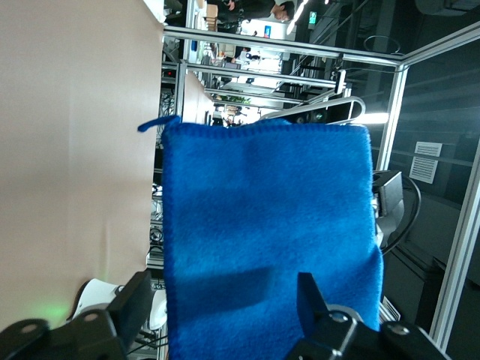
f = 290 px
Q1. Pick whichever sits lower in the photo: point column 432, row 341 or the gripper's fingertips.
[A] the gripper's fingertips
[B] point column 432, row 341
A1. [B]

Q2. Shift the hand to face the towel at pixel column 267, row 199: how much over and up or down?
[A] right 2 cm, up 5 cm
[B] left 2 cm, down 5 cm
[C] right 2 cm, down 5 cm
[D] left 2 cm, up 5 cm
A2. [A]

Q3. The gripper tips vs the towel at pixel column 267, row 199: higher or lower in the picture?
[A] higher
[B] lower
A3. [B]

